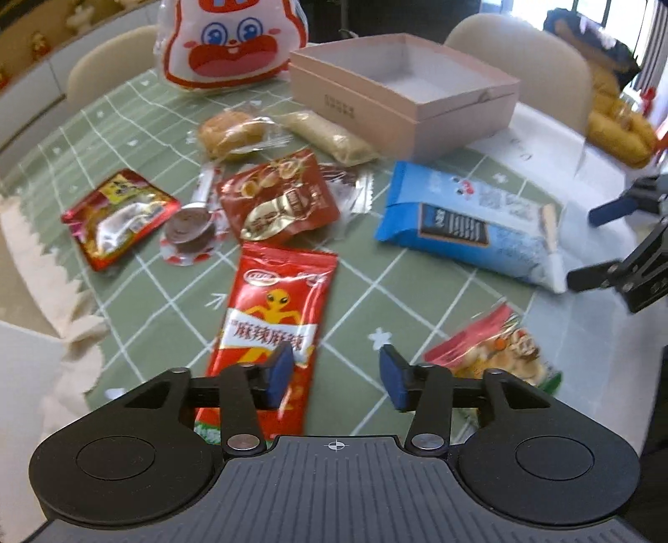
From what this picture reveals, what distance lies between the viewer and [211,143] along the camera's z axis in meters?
0.254

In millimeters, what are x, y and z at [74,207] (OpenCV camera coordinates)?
(-298, -78, 259)

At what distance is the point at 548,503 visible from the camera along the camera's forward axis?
35 mm

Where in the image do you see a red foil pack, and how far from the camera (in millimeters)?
(119,217), 231 millimeters

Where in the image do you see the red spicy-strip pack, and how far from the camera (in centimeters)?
(274, 330), 18.3 centimeters

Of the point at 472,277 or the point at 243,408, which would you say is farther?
the point at 472,277

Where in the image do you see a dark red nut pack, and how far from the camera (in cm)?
(279, 196), 21.9 cm

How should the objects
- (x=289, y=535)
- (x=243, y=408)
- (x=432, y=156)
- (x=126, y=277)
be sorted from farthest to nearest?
(x=432, y=156) → (x=126, y=277) → (x=243, y=408) → (x=289, y=535)

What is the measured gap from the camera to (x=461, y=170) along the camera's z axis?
0.882ft

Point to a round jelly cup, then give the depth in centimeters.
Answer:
(188, 227), 22.1 centimeters

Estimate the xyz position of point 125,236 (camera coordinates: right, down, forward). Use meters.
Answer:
(-0.179, -0.034, 0.223)

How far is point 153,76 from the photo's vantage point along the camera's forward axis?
1.346 feet

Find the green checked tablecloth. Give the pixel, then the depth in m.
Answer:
(175, 292), 0.204 m

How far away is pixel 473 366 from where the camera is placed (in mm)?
164

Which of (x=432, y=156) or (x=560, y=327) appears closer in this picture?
(x=560, y=327)

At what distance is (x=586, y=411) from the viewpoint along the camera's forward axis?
0.491ft

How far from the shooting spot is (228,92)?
14.58 inches

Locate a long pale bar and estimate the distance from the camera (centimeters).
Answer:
[329, 138], 26.8 centimeters

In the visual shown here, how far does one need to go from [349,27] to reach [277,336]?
249.6cm

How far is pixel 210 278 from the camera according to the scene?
0.690 ft

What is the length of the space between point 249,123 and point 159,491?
0.285m

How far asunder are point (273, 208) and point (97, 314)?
165mm

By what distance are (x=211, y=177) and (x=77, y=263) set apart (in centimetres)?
15.7
